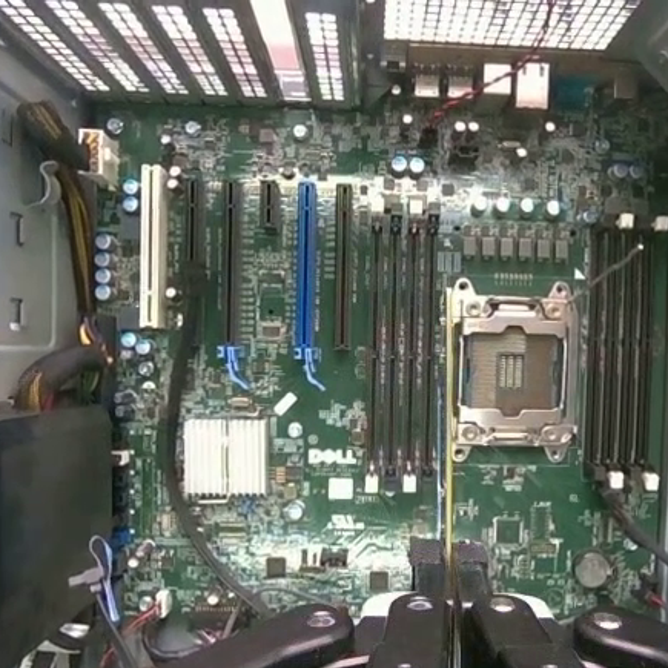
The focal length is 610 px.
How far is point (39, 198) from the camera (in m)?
0.288
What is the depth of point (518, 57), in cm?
30.8
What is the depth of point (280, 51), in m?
0.271
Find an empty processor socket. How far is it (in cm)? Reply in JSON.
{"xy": [510, 373], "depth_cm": 34.4}
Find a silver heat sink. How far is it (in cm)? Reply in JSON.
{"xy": [228, 455], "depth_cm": 33.3}
